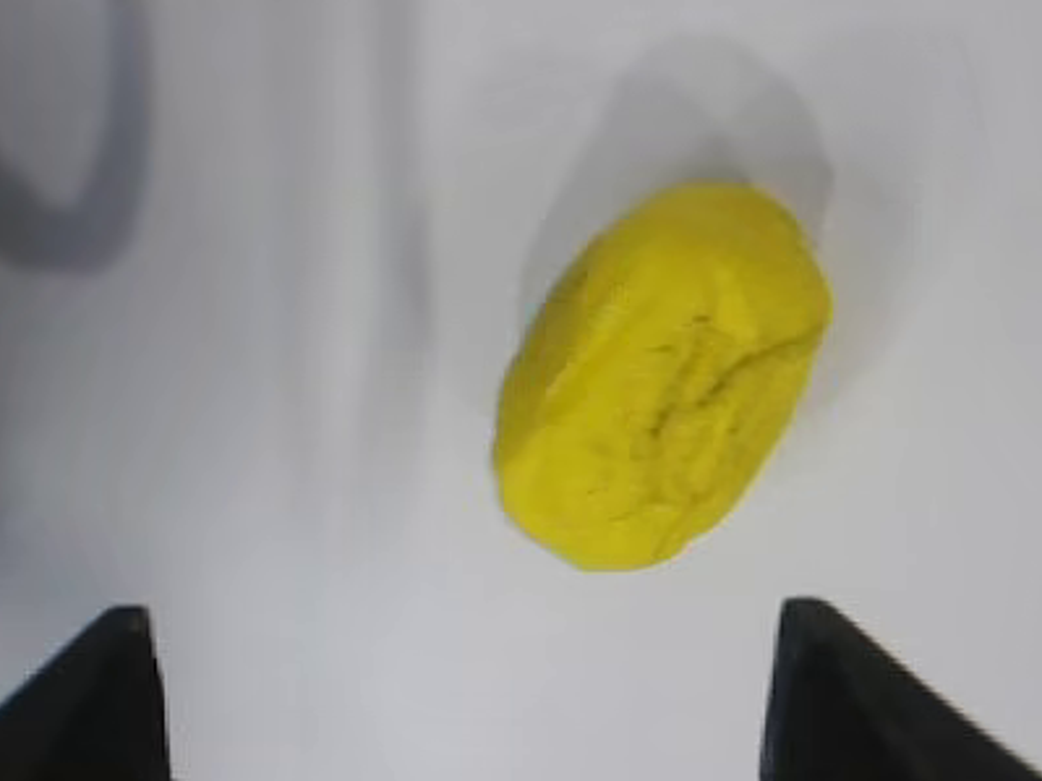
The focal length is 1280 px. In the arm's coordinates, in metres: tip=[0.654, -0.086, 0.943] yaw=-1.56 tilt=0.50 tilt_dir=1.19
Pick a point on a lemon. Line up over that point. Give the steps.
Lemon: at (656, 380)
Going straight down, the gripper lands at: (737, 427)
Gap right in the image: about -0.012 m
Gap up in the image: about 0.008 m
Image right, in the arm's axes = (cos(yaw), sin(yaw)) = (cos(-1.56), sin(-1.56)) = (0.011, -1.000)
Image up, in the arm's axes = (-sin(yaw), cos(yaw)) = (1.000, 0.011)
Move = gap right * image right + gap up * image up = -0.012 * (0.011, -1.000) + 0.008 * (1.000, 0.011) = (0.008, 0.012) m
Goal = tip + move = (0.654, -0.086) + (0.008, 0.012) = (0.662, -0.074) m
Distance to move = sqrt(0.008^2 + 0.012^2) = 0.014 m
Lined up already (within 0.02 m)? 0.014 < 0.02, so yes
